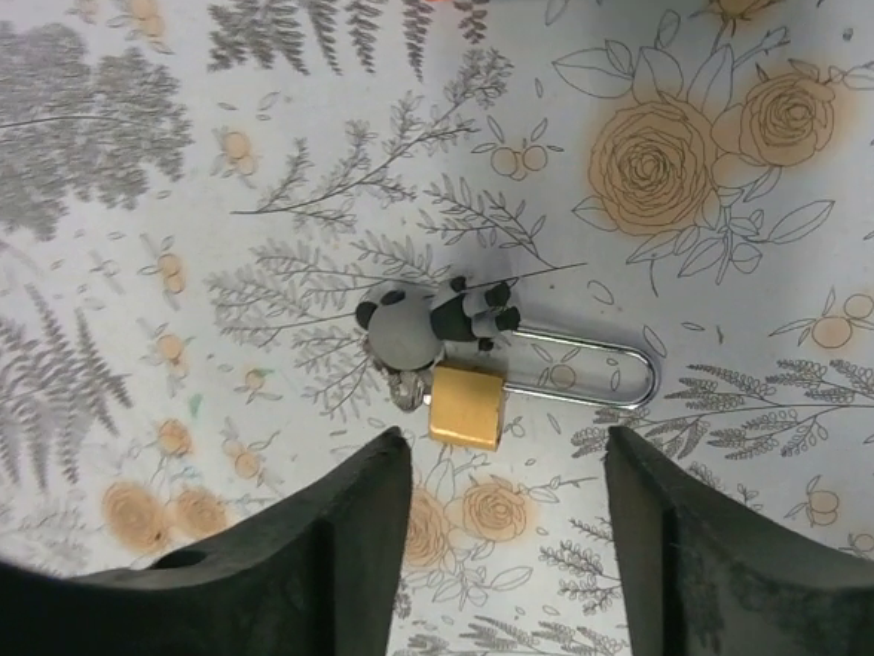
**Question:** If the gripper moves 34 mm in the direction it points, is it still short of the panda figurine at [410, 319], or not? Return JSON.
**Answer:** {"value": true}

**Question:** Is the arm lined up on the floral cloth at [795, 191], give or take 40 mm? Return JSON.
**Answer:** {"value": false}

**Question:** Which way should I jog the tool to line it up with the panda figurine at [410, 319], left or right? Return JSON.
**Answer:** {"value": "left"}

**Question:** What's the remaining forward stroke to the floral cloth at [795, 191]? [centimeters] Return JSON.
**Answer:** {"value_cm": 8.3}

